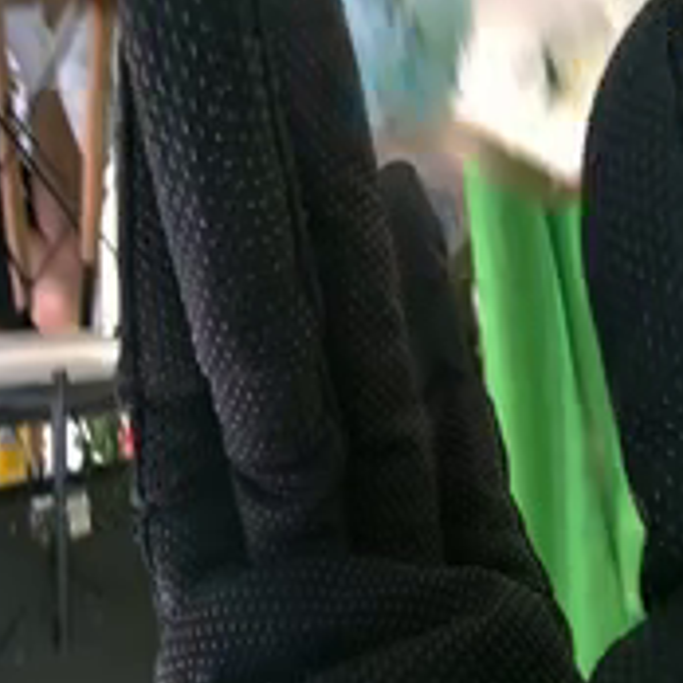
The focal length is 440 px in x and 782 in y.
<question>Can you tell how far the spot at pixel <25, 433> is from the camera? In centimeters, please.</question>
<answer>72.8cm.</answer>
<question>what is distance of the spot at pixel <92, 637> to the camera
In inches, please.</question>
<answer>27.0in.</answer>
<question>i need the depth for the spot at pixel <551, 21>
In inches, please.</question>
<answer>6.6in.</answer>
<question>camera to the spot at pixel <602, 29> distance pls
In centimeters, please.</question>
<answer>17.1cm.</answer>
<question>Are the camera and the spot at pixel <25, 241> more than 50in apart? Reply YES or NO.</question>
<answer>NO.</answer>
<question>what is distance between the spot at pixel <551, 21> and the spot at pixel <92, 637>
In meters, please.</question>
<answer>0.764m.</answer>
